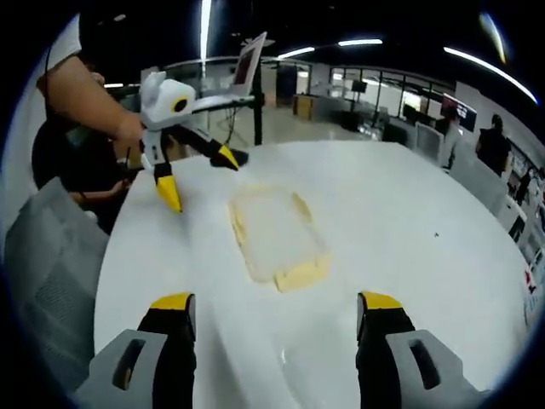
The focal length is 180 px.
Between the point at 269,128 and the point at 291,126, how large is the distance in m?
0.58

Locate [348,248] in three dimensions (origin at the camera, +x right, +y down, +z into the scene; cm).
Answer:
(10.4, 5.5, 23.8)

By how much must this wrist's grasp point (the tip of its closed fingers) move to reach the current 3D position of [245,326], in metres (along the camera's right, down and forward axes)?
(-0.041, 0.063, 0.025)

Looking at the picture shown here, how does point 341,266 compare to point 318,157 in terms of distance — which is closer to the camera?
point 341,266

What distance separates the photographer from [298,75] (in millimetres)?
4529

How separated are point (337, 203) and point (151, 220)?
0.34 m

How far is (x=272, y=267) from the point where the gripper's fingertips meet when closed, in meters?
0.09

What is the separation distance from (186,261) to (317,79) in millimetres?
6162

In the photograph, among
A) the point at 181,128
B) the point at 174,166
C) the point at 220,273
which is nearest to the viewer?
the point at 220,273

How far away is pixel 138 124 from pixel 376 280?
406 mm

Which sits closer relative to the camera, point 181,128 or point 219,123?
point 181,128

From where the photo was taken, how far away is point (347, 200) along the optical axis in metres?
0.33

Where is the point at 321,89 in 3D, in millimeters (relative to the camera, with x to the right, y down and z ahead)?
(1427, -3728, 4551)

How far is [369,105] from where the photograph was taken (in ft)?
13.15

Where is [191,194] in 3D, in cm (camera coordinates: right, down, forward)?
(-16.5, -2.9, 32.7)

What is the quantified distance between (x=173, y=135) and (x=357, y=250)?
0.34m

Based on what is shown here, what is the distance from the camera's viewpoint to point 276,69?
4.46 meters

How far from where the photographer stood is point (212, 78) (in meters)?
4.34

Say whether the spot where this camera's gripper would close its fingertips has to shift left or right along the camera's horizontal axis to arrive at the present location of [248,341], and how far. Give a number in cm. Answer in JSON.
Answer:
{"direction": "left", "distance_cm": 3.8}

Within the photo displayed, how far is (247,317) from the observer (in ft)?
0.53

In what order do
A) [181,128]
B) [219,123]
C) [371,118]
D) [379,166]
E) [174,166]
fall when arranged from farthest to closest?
[371,118], [219,123], [379,166], [174,166], [181,128]

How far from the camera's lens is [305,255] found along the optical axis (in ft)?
0.75

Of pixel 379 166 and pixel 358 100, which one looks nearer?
pixel 379 166

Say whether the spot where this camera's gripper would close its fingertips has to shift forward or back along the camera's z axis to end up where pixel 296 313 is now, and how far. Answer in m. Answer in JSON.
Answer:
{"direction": "forward", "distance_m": 0.038}

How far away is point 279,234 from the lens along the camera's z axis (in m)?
0.26

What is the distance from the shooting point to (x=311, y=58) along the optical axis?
418.3cm

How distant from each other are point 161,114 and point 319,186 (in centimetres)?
31.8
